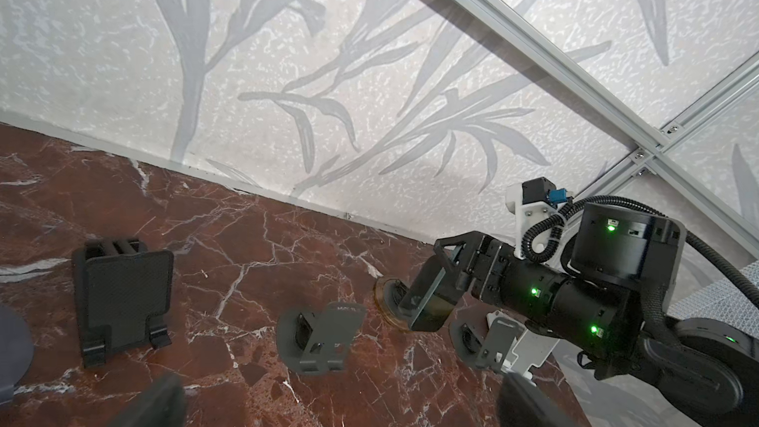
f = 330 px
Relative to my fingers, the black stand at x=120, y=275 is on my left.
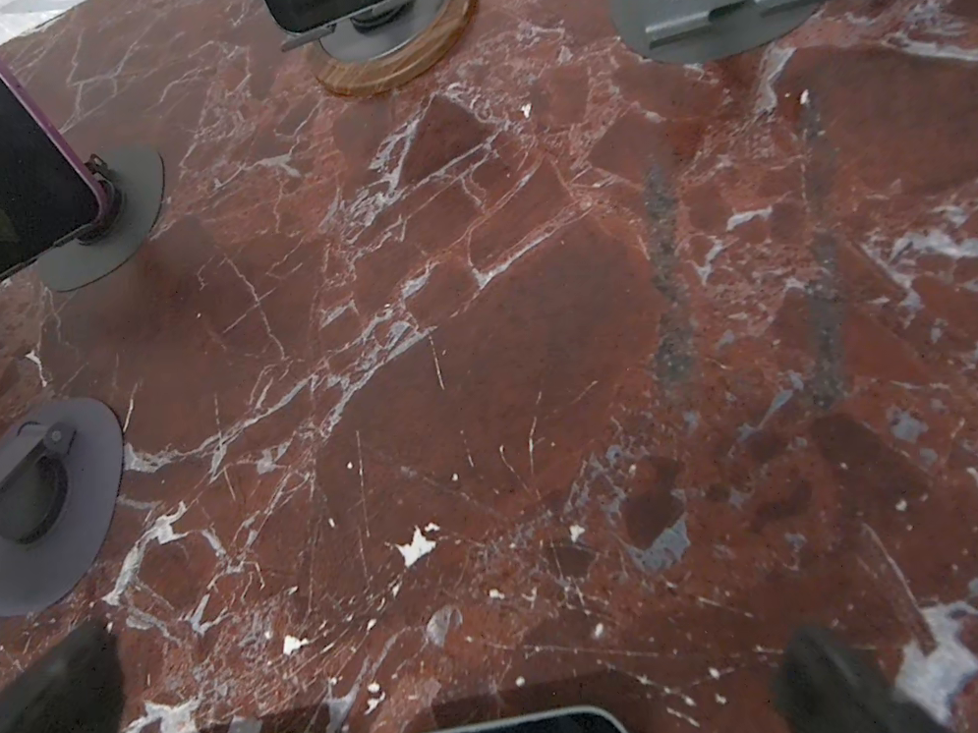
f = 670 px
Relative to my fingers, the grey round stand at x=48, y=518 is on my left.
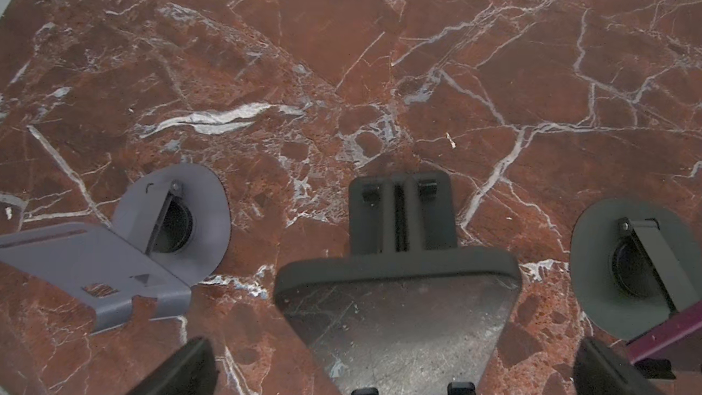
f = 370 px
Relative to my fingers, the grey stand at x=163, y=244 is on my left.
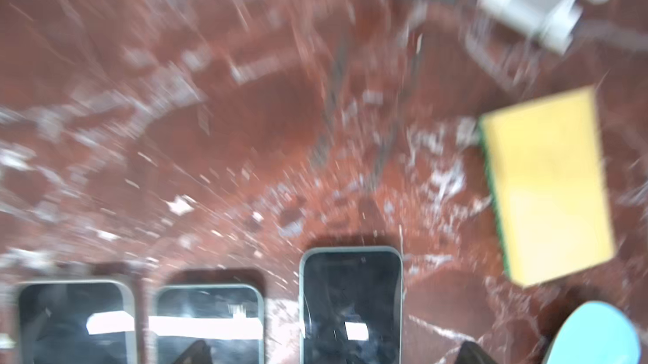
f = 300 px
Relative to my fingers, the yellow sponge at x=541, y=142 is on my right.
